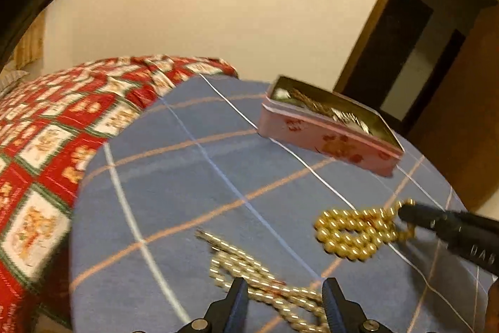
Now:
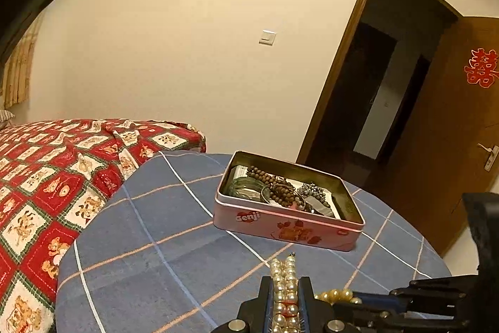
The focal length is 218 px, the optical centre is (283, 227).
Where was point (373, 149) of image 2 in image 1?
[400, 111]
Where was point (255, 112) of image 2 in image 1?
[284, 58]
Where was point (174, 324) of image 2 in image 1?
[216, 214]
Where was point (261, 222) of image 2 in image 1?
[307, 132]
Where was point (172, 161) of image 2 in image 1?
[211, 81]
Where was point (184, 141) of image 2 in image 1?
[219, 70]
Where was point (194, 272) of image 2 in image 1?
[239, 167]
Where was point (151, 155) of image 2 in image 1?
[186, 78]
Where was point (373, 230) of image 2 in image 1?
[408, 167]
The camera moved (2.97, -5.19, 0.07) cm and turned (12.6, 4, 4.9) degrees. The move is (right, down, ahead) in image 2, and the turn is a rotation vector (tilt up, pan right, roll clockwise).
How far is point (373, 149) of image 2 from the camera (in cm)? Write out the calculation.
In image 1: (400, 111)
Lens distortion: too large to triangulate
Depth ≈ 297.8 cm
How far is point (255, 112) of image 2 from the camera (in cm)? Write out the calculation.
In image 1: (284, 58)
Lens distortion: too large to triangulate
Depth ≈ 125.1 cm
